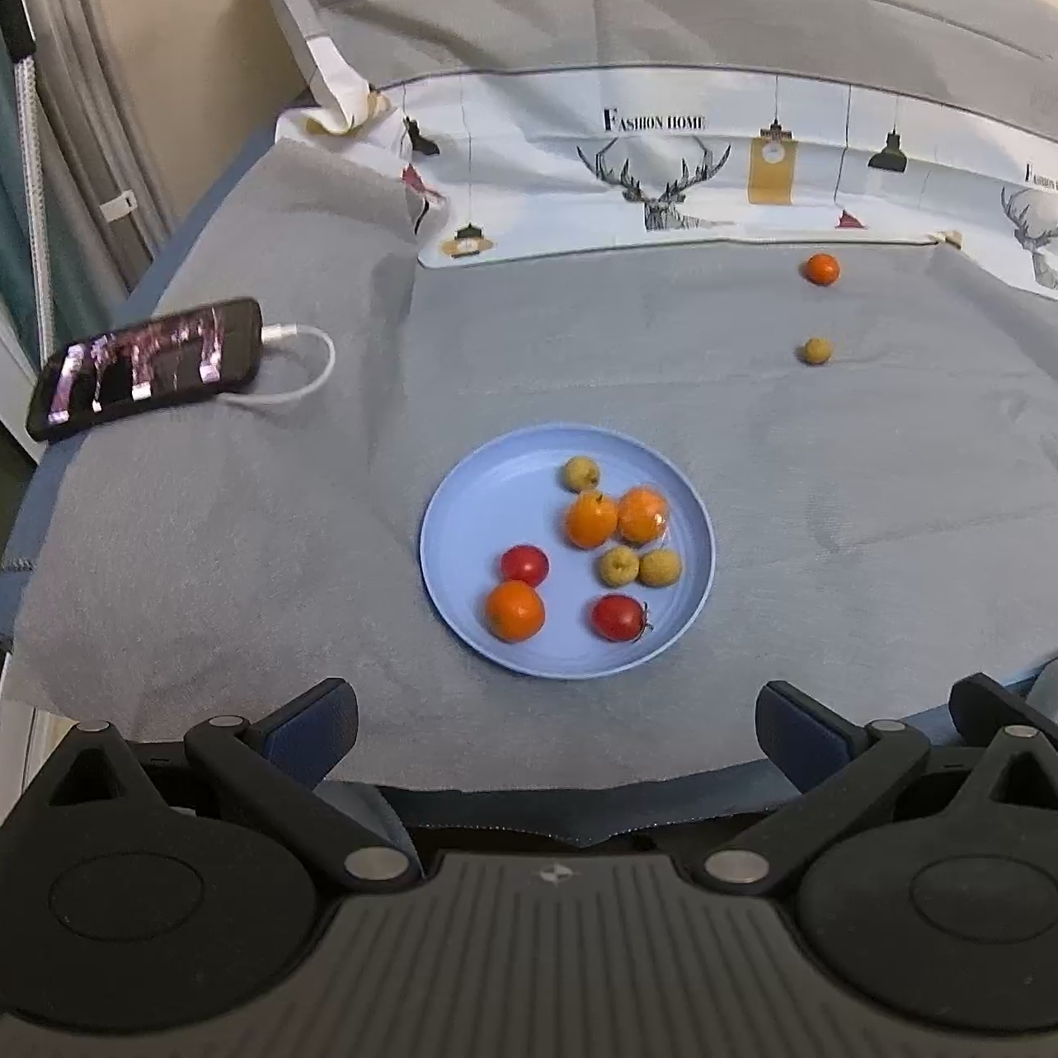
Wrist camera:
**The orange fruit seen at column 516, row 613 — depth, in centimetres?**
37.4 centimetres.

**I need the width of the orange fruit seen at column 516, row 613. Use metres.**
0.037 metres.

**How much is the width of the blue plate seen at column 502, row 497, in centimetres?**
20.0 centimetres.

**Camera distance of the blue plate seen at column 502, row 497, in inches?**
17.6 inches.

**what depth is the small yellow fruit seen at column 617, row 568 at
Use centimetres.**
40.5 centimetres.

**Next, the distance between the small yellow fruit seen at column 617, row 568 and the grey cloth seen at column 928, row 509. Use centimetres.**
28.7 centimetres.

